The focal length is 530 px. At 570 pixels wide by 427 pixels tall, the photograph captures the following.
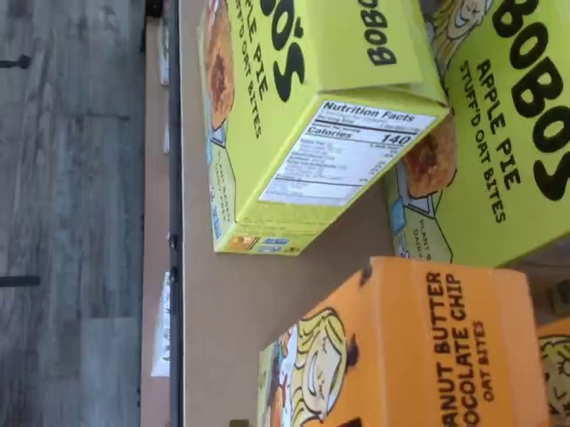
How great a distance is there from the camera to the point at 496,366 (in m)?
0.142

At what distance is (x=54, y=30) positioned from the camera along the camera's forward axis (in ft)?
3.844

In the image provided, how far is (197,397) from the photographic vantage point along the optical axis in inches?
10.33

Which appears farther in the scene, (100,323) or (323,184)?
(100,323)

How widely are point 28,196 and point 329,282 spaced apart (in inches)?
34.42

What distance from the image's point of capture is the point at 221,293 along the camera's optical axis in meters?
0.285

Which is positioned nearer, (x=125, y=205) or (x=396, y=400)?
(x=396, y=400)

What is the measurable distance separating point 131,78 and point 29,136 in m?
0.247

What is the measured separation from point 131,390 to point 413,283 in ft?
2.879

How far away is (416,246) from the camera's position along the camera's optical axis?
0.975 ft

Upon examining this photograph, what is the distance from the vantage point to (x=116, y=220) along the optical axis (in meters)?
1.034

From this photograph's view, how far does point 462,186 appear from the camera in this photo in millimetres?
261

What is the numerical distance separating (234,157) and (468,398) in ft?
0.504

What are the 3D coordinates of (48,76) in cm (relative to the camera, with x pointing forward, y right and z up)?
(112.2, -50.6, 30.3)

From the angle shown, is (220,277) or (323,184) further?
(220,277)

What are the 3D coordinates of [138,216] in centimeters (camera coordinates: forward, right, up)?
(105.0, -30.1, 1.3)

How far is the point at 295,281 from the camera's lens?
0.981 feet

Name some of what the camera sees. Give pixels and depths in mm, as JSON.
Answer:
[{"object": "tan board", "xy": [223, 311], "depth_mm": 282}, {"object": "orange box", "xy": [419, 348], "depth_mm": 139}]
